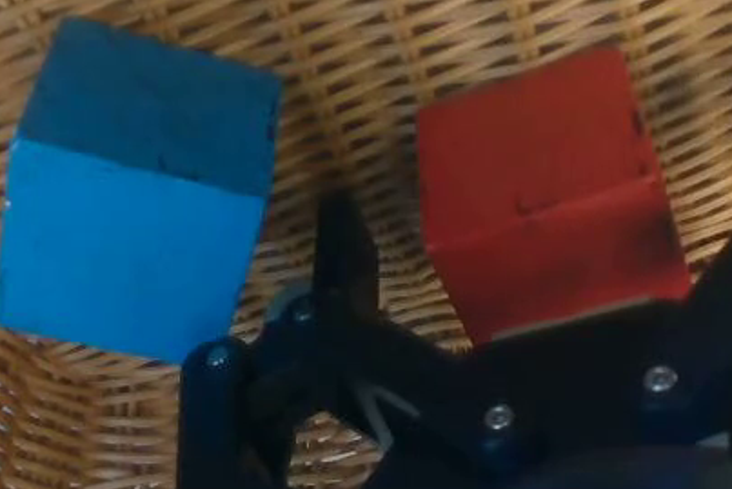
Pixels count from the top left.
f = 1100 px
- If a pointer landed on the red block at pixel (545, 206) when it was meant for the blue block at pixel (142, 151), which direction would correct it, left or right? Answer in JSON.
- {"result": "left"}
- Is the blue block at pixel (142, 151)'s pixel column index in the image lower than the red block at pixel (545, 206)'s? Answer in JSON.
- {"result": "yes"}
